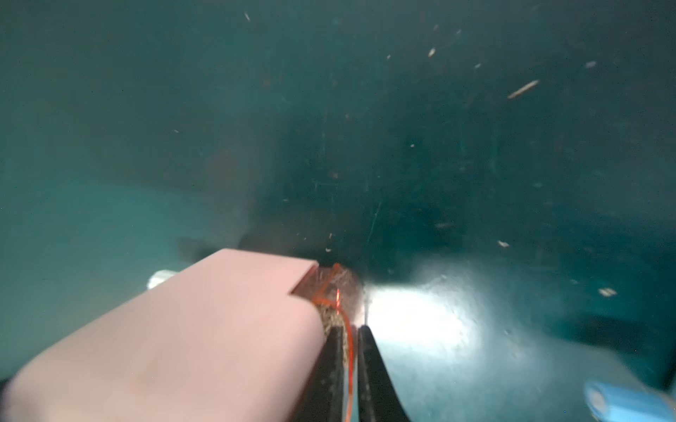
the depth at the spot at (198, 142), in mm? 121 millimeters.
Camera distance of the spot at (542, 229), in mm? 90 millimeters.
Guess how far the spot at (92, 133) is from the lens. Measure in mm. 136 millimeters.
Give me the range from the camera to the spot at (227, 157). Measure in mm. 118 millimeters.
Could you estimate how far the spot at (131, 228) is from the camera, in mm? 143 millimeters.
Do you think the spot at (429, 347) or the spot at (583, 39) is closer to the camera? The spot at (583, 39).
